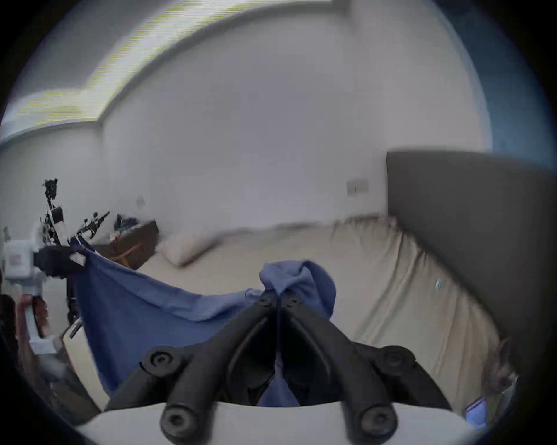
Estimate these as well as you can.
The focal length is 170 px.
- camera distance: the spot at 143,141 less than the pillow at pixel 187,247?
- no
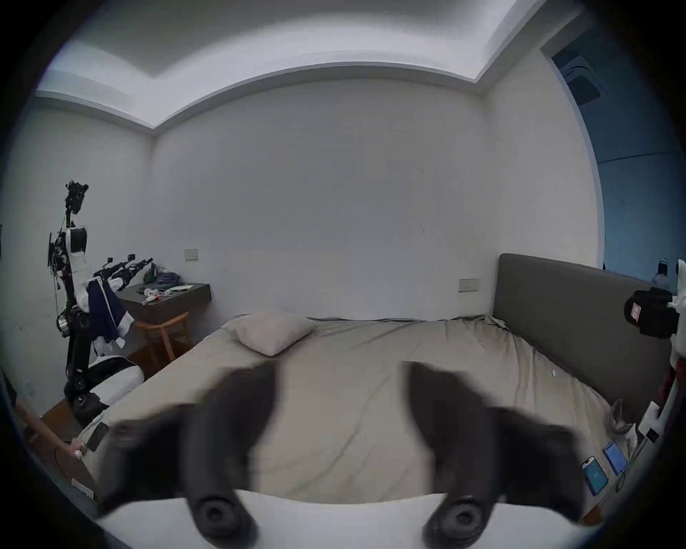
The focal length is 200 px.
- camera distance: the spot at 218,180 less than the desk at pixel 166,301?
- no
